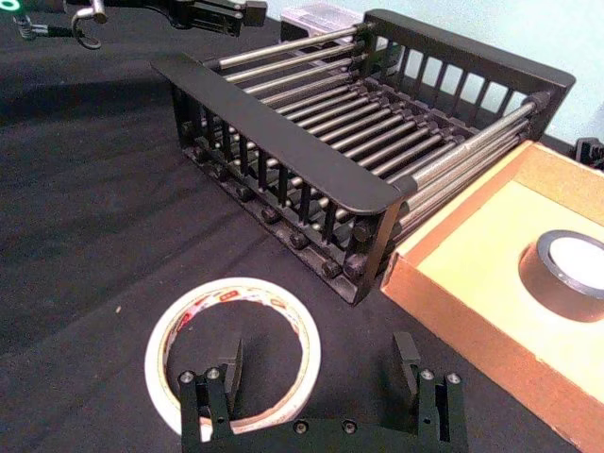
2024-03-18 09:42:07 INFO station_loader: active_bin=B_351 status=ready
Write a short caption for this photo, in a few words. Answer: Gripper above a tape roll near a rack
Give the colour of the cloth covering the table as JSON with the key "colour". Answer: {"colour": "black"}
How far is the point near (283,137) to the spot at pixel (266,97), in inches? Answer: 7.6
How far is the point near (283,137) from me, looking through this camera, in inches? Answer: 8.1
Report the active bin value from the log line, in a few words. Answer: B_351
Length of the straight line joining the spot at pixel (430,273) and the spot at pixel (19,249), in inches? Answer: 11.1
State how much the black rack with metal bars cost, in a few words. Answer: Can't tell from the photo.
